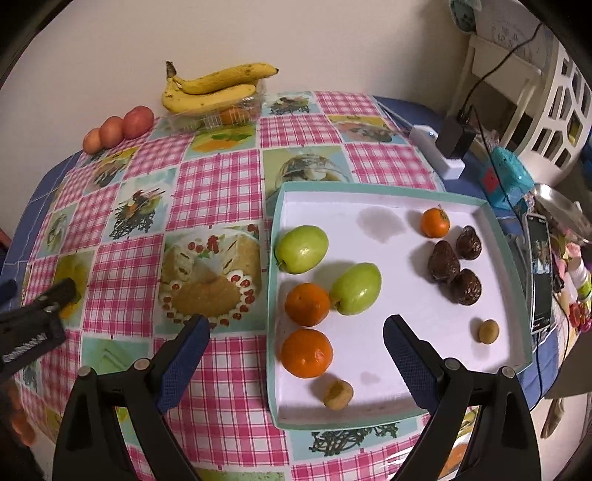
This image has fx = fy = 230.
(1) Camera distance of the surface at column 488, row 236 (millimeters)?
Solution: 224
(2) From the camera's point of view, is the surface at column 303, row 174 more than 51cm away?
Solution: No
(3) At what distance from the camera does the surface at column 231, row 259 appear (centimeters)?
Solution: 22.0
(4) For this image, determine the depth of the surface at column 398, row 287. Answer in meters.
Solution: 0.201
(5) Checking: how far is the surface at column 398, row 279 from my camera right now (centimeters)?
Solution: 20.5
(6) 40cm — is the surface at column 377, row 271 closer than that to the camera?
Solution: Yes
